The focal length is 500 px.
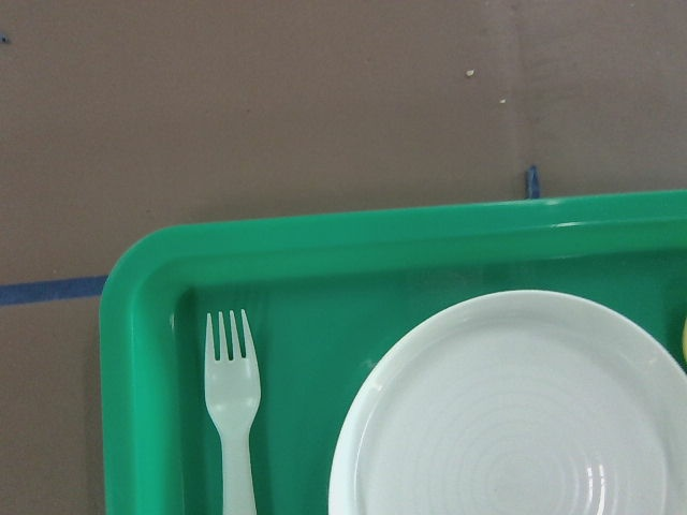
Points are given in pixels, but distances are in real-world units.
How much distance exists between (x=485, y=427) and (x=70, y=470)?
0.201 meters

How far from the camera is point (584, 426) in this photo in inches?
9.67

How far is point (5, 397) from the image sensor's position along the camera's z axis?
240 mm

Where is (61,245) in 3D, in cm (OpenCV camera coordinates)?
(-14.1, -0.8, 24.9)

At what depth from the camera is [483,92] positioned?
0.899 feet

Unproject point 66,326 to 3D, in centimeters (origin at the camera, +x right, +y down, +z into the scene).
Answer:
(-13.7, 3.3, 24.5)

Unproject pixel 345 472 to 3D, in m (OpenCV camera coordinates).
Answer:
(0.000, 0.097, 0.228)

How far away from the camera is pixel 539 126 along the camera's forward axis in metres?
0.274

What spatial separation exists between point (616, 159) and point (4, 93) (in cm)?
32.7

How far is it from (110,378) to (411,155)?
0.181m

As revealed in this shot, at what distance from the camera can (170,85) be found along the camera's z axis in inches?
10.33

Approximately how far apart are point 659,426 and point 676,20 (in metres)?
0.228

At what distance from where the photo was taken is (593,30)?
0.283 m

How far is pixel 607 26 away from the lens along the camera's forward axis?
284 millimetres

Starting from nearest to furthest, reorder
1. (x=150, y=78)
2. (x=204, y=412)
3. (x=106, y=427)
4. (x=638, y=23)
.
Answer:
(x=106, y=427), (x=204, y=412), (x=150, y=78), (x=638, y=23)

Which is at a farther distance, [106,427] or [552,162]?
[552,162]

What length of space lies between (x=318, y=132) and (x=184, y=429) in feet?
0.537

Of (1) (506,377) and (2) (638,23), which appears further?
(2) (638,23)

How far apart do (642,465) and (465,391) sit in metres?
0.093

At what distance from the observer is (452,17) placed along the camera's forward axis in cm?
27.7

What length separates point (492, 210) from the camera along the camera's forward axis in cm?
23.1

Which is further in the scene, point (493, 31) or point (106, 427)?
point (493, 31)

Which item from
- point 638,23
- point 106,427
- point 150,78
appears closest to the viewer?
point 106,427
